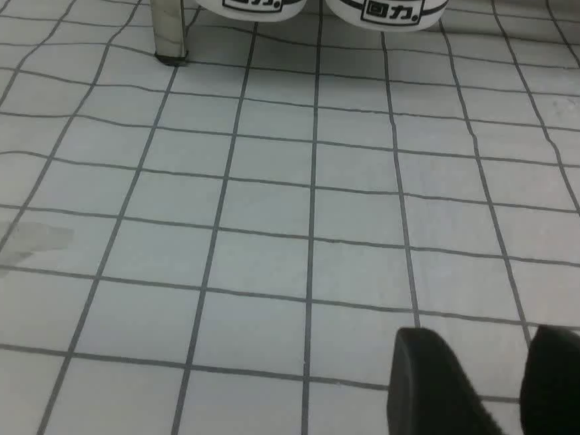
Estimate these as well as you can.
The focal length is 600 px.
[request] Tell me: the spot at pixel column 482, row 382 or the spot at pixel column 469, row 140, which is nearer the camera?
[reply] the spot at pixel column 482, row 382
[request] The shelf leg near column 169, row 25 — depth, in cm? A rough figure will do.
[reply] 38 centimetres
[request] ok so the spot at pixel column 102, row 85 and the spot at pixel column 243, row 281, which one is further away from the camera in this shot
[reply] the spot at pixel column 102, row 85
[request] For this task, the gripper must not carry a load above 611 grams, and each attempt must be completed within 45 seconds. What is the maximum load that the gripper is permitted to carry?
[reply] The gripper may carry no more than 611 grams.
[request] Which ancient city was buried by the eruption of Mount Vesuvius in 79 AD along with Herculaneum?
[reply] The city of Pompeii was buried by that eruption.
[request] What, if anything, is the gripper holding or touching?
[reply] Nothing visible.
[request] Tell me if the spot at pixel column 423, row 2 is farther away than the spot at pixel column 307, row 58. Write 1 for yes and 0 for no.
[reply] 0
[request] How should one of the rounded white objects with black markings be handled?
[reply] Grip gently and keep it clean.
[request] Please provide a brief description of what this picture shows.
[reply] The picture shows a pale surface crossed by a grid of dark lines, with two rounded white objects bearing black markings and a post-like leg at the top, and dark gripper fingers at the lower right.
